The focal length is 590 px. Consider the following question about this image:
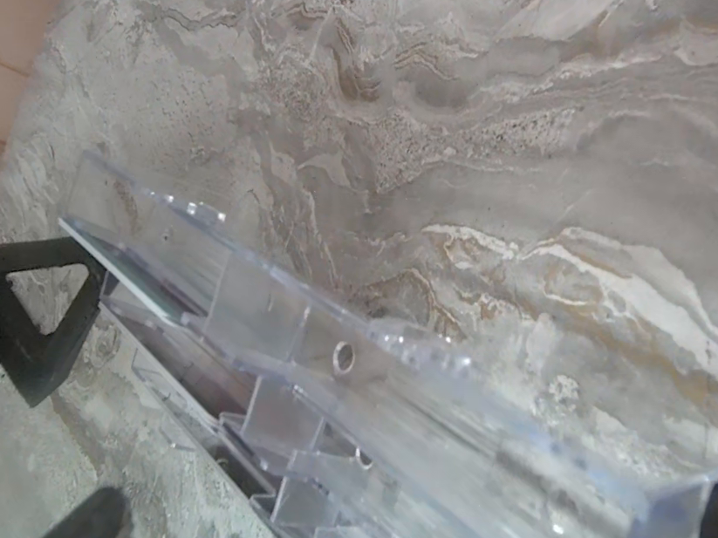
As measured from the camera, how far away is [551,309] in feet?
0.608

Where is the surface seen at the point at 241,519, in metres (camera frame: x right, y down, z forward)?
(-0.048, 0.096, 0.268)

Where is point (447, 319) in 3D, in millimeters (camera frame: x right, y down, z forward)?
(32, 16, 212)

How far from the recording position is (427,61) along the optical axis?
9.39 inches

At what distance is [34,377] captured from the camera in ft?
0.831

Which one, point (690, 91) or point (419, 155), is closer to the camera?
point (690, 91)

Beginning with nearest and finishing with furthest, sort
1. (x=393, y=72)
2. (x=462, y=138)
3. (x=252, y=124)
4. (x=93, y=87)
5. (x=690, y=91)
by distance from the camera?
1. (x=690, y=91)
2. (x=462, y=138)
3. (x=393, y=72)
4. (x=252, y=124)
5. (x=93, y=87)

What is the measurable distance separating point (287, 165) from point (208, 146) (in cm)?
7.6

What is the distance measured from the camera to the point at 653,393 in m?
0.162

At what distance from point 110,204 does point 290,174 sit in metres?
0.175

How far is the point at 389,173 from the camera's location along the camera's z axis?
24.3cm

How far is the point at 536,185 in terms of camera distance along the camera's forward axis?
0.195m

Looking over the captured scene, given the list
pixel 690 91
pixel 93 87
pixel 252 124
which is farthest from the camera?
pixel 93 87

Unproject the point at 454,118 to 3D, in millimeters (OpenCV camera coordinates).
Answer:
(38, -56, 224)

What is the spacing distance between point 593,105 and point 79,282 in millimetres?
208

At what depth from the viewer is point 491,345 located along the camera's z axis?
0.650ft

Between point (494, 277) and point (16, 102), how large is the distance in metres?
0.627

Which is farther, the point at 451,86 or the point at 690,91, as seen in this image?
the point at 451,86

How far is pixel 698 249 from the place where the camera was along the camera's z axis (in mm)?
158

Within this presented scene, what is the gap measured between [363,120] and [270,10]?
115 millimetres

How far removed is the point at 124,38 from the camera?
0.453 m

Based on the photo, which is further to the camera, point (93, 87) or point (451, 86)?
point (93, 87)
